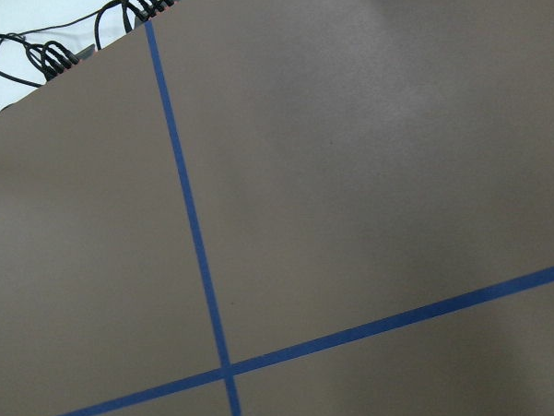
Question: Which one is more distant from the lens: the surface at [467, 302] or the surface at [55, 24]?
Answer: the surface at [55, 24]

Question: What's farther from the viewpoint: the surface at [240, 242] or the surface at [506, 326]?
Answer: the surface at [240, 242]

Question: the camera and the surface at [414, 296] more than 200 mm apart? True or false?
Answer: true

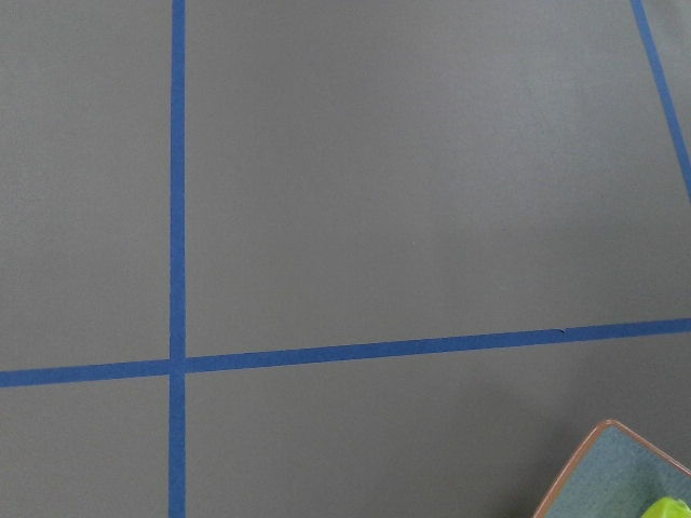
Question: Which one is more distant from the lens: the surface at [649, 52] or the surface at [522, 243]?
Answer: the surface at [649, 52]

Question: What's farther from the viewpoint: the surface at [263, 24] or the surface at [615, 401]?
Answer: the surface at [263, 24]

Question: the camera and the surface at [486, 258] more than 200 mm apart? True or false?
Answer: true

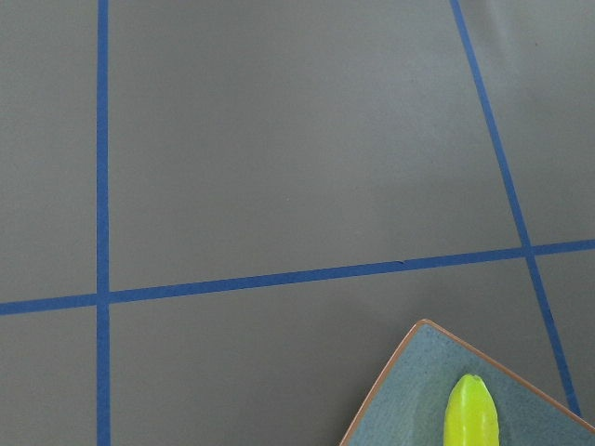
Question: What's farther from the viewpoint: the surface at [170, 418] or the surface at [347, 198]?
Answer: the surface at [347, 198]

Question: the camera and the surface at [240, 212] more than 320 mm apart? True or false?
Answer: true

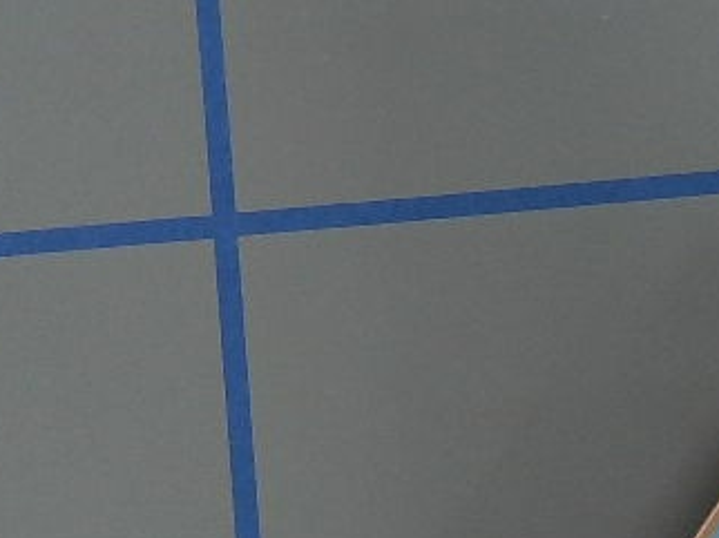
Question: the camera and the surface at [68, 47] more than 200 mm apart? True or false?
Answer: true

